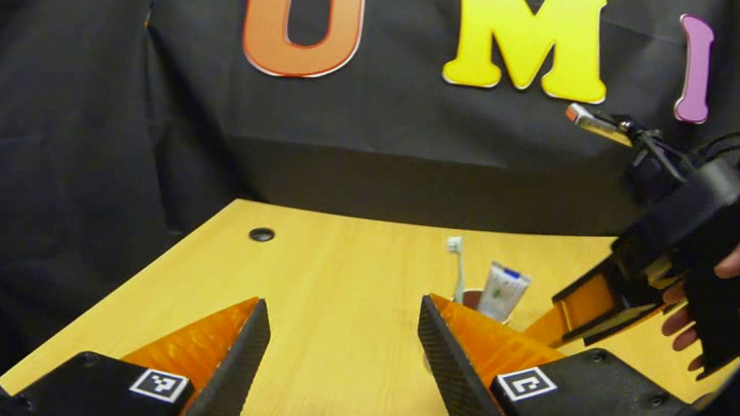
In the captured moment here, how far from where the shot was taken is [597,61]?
1.601 ft

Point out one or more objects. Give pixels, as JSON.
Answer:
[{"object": "white toothpaste tube", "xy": [504, 291]}, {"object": "toothbrush", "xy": [459, 280]}]

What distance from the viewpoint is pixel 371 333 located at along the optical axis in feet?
1.303

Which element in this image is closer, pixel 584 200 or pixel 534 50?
pixel 534 50

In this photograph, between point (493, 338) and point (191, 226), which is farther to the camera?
point (191, 226)

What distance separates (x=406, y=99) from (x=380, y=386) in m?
0.533

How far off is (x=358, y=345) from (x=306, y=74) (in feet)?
1.773

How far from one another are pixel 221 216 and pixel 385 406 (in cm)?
51.7

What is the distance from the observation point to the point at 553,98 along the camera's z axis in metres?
0.544

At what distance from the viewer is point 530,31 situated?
490 mm

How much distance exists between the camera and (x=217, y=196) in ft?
2.347

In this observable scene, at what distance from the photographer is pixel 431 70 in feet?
1.821

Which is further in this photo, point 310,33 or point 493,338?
point 310,33

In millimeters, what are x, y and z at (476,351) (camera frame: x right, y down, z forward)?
(38, 59, 104)

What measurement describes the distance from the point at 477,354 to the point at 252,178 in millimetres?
670

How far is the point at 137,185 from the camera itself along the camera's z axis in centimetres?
63.0

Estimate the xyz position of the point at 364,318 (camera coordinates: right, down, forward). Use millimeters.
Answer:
(-5, 171, 422)

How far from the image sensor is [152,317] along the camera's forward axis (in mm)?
341
